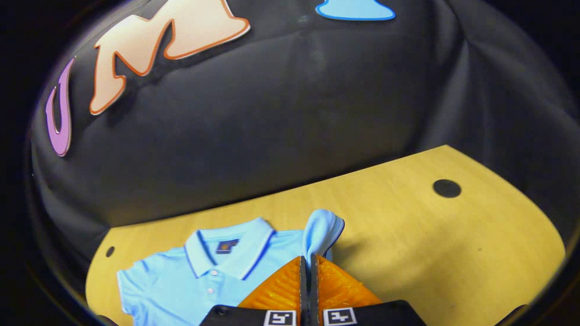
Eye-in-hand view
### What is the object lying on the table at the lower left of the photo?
It is a light blue polo shirt.

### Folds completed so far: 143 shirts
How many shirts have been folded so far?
143 shirts.

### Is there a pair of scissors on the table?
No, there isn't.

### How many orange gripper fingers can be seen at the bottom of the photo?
There are two orange gripper fingers.

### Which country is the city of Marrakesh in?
Marrakesh is in Morocco.

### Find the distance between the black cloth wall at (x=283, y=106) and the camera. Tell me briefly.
Roughly 11.5 inches from the viewpoint.

